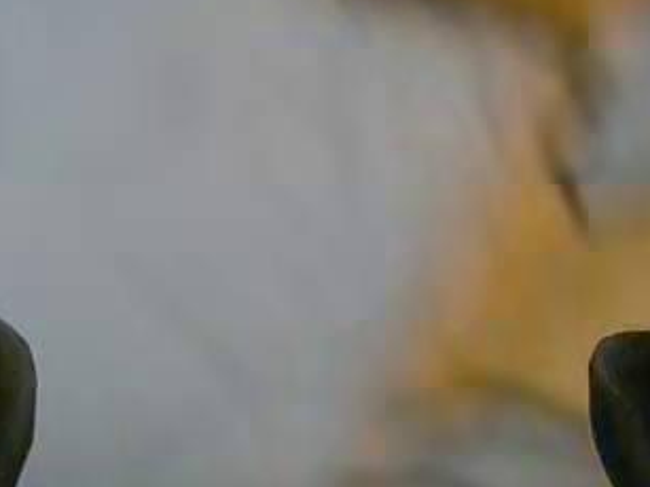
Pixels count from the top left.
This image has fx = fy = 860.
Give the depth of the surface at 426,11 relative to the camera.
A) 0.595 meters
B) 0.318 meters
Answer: B)
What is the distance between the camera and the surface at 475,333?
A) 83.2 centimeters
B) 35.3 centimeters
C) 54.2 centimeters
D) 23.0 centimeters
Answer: D)
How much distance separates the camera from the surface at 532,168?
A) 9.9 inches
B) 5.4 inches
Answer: A)
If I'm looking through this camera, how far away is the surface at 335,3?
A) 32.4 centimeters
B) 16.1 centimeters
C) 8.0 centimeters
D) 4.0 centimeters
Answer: A)
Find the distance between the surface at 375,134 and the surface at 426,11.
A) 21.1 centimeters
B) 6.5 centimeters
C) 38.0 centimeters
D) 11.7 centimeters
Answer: B)
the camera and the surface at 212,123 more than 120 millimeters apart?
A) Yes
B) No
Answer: A)
